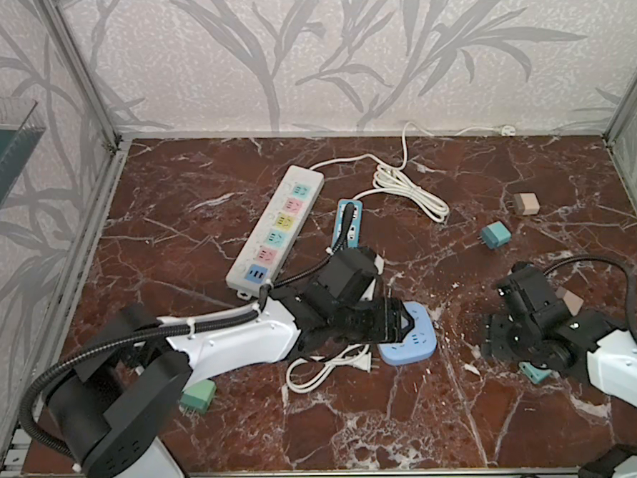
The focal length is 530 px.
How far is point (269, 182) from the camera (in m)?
1.161
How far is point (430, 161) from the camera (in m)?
1.205
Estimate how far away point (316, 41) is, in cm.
110.2
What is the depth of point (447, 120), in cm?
126.4
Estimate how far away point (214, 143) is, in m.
1.241
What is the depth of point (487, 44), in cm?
110.9
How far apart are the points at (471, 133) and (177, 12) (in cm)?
71.6
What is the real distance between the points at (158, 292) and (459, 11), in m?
0.801
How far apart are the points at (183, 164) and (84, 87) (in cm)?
26.1
